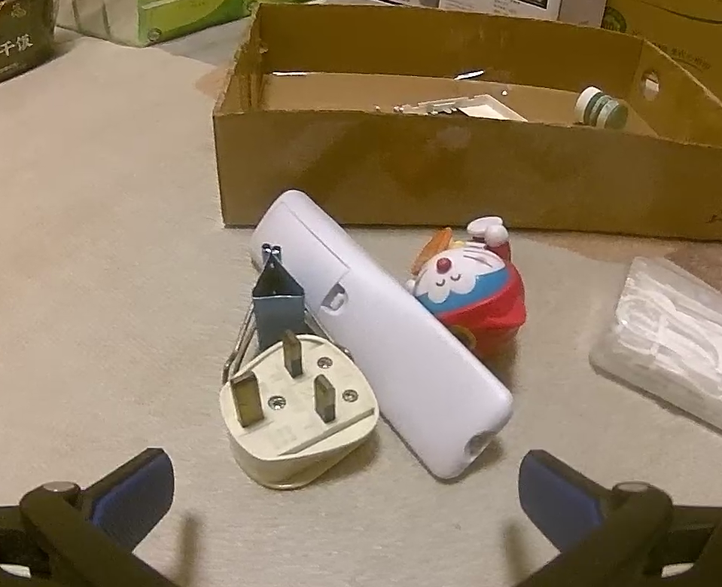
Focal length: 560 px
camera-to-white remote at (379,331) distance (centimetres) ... 20.7
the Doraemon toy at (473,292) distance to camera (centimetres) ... 20.2
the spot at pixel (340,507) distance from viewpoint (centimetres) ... 17.8
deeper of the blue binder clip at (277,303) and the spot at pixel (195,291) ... spot at pixel (195,291)
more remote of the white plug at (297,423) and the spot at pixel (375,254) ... spot at pixel (375,254)
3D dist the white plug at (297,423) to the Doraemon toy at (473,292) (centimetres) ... 7.8
